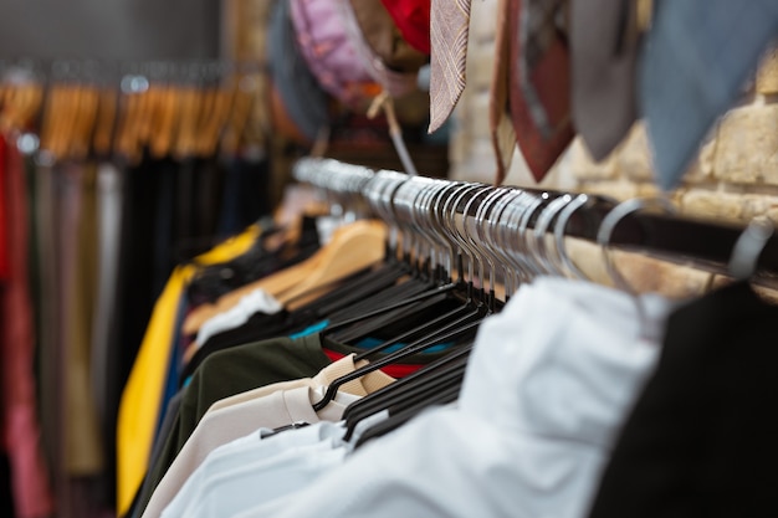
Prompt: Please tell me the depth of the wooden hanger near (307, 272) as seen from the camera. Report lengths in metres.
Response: 1.95 meters.

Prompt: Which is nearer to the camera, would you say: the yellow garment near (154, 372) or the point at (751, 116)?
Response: The point at (751, 116).

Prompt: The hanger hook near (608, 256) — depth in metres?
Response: 1.09 meters.

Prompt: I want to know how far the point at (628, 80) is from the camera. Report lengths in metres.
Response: 1.12 meters.

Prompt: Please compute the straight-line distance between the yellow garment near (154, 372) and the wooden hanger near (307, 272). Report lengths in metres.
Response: 0.39 meters.

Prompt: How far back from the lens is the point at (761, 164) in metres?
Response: 1.57 meters.

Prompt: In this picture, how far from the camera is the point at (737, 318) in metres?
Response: 0.95 meters.

